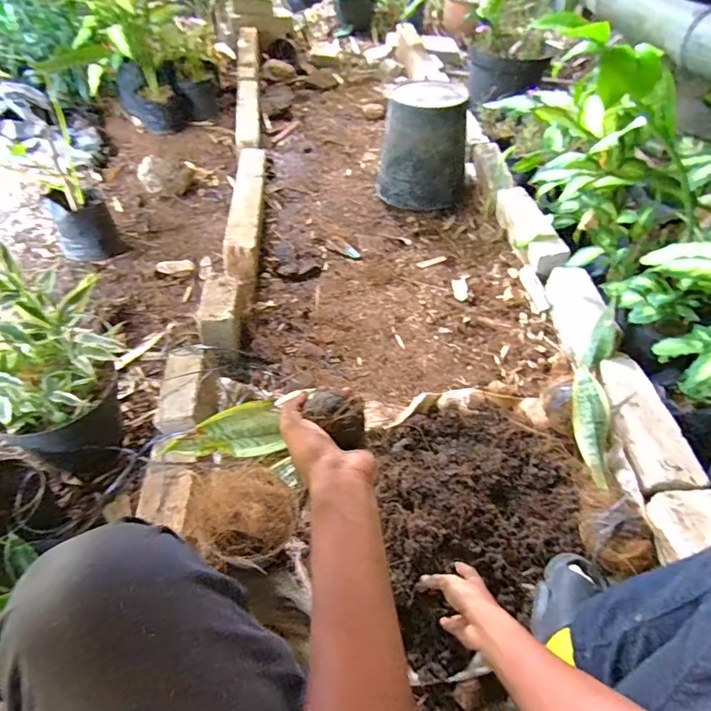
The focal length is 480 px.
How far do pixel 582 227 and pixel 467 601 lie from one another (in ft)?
3.070

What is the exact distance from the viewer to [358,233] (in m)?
1.543

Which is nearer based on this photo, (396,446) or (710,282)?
(710,282)

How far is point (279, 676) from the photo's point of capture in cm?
33.2

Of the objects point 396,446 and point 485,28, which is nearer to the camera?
point 396,446

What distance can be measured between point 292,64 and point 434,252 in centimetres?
161.7

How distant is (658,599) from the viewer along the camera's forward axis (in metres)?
0.510

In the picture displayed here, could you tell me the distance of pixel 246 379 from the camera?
3.488 ft

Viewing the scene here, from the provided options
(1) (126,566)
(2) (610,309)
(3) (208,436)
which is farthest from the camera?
(2) (610,309)

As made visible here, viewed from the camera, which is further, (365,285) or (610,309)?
(365,285)

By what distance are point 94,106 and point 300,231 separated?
4.007 feet

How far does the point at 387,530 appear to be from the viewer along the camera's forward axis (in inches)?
29.74

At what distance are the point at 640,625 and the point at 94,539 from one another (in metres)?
0.550

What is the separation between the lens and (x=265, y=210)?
159.8 cm

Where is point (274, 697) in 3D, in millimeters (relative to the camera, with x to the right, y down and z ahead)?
(-54, 227, 318)

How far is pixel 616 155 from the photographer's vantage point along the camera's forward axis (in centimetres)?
112.5

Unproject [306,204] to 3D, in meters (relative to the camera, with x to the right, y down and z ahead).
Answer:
(-0.171, -0.521, 1.657)

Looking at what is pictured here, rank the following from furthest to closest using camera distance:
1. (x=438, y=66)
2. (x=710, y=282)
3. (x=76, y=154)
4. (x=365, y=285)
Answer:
(x=438, y=66) > (x=76, y=154) > (x=365, y=285) > (x=710, y=282)

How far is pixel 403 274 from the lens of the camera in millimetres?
1428

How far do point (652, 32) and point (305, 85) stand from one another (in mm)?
1973

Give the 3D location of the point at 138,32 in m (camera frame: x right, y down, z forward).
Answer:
(-0.803, -1.198, 1.776)

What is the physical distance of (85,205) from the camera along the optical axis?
51.02 inches

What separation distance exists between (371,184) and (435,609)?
4.756ft
